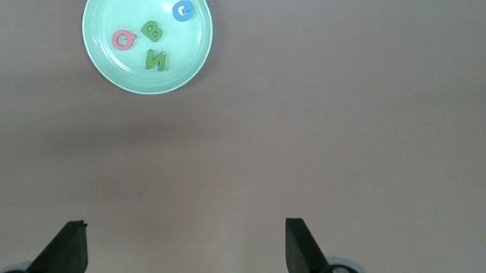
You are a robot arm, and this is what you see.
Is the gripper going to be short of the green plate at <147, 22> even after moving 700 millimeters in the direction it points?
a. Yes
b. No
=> b
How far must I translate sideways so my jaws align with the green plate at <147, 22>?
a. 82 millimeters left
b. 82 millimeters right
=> a
